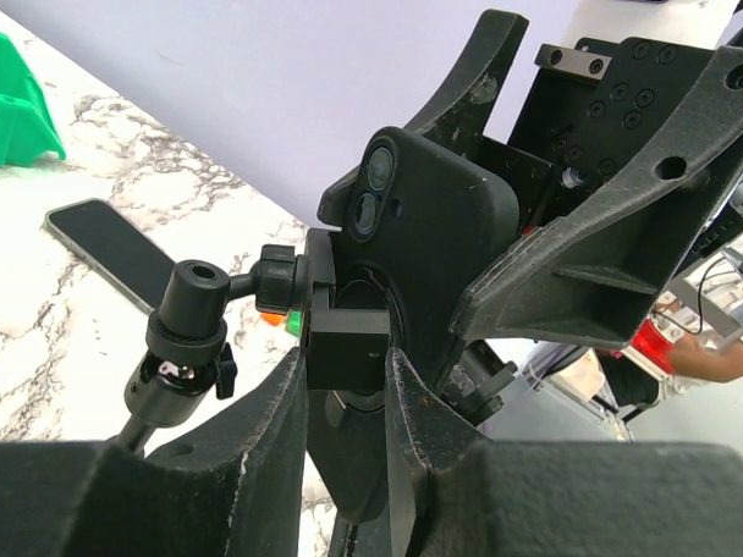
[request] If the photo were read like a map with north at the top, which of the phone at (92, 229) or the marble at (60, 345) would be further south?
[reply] the marble
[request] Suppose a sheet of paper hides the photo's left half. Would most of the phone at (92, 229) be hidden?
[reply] yes
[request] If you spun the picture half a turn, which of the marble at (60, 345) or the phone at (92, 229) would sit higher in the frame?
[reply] the marble
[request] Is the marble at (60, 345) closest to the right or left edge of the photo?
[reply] left
